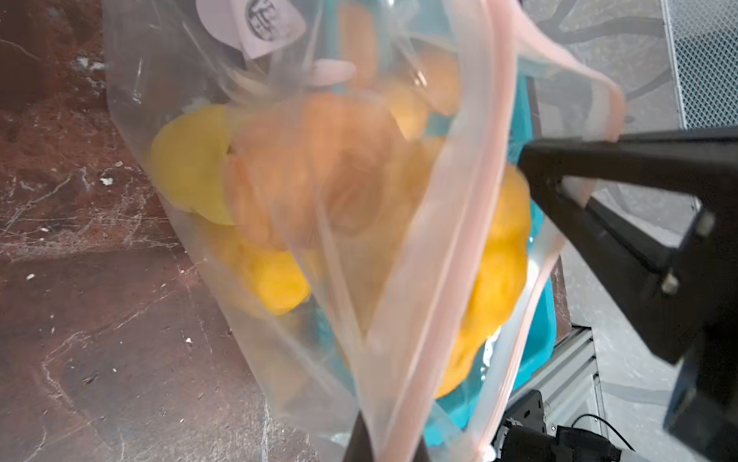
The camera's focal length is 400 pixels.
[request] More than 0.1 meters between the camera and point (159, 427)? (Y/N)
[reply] Y
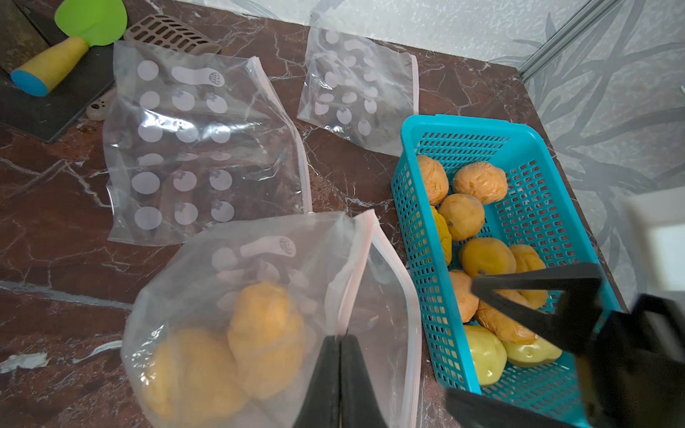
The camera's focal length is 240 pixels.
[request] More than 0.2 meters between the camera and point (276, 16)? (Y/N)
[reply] Y
